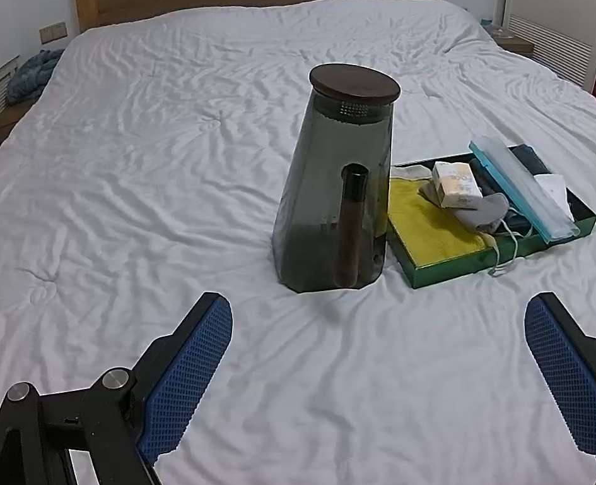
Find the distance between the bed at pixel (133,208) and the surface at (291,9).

1.087 metres

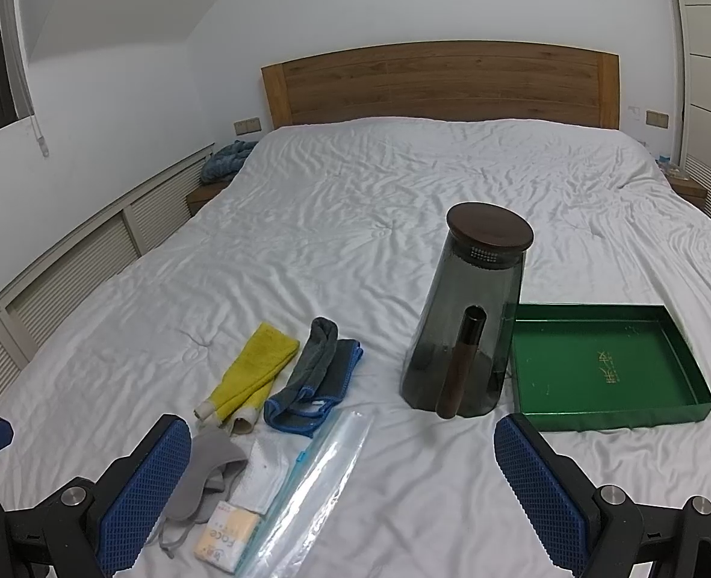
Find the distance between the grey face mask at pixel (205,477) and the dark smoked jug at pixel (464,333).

0.306 metres

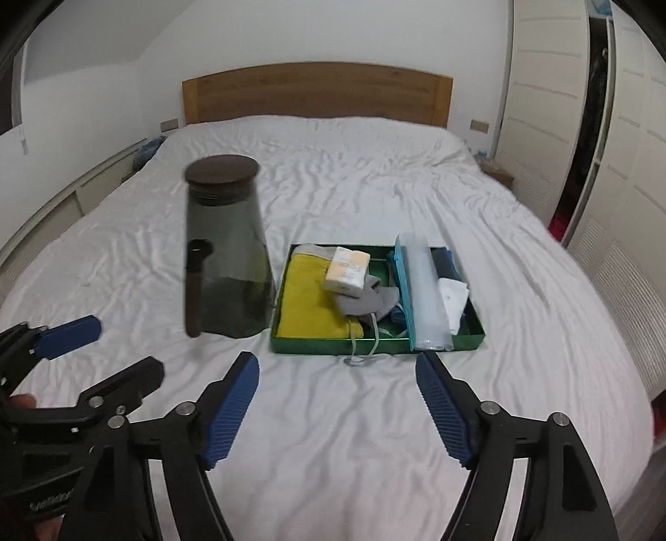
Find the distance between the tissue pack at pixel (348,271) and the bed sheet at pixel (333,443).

0.211 metres

